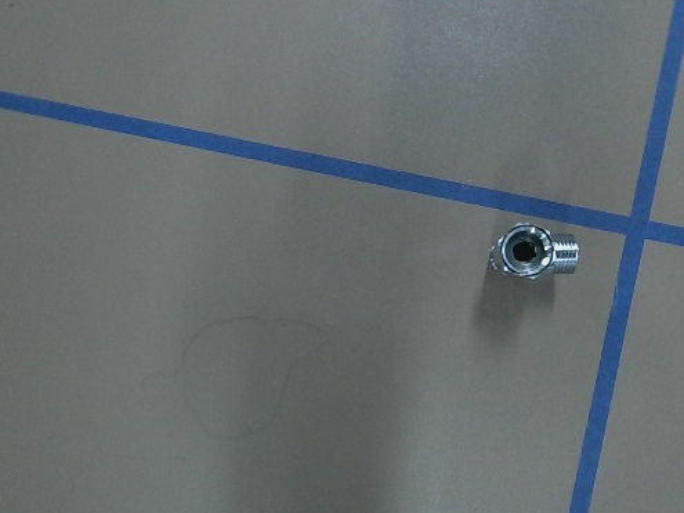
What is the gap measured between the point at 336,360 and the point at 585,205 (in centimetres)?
16.1

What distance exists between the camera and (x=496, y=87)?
35.2 centimetres

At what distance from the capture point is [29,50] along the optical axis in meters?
0.380

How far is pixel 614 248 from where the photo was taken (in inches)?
13.51

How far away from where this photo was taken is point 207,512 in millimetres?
360

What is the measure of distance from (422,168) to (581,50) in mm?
109

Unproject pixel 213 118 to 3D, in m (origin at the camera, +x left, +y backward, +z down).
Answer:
(0.074, -0.367, -0.079)

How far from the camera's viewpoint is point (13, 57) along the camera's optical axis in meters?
0.381

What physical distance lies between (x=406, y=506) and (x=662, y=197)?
218mm

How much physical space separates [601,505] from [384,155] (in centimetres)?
22.3

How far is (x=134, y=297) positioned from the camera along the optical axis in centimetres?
36.8

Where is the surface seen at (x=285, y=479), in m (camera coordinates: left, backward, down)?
(0.031, -0.356, 0.124)

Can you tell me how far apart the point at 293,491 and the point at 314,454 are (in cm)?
2.4

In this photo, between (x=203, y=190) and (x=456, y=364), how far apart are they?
0.567ft

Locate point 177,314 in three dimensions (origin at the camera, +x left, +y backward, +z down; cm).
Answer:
(9.4, -36.5, 3.3)

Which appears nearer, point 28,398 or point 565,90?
point 565,90

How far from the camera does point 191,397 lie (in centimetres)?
36.3

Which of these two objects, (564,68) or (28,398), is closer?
(564,68)

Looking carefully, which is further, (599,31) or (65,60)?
(65,60)

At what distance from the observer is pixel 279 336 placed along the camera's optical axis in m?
0.359

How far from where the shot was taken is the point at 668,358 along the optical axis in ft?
1.110
